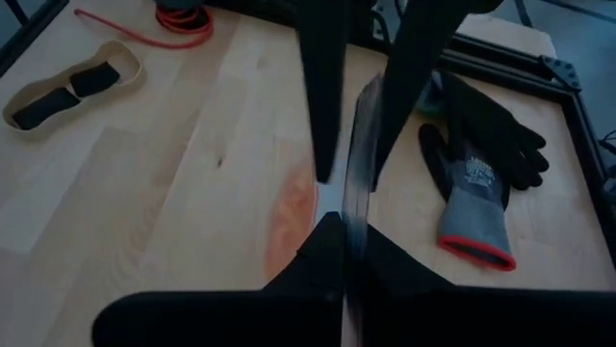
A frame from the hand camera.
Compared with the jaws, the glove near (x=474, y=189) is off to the right.
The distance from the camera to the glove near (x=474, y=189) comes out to 365 mm.
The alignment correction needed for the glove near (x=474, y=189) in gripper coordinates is 180 mm to the right and 89 mm down.
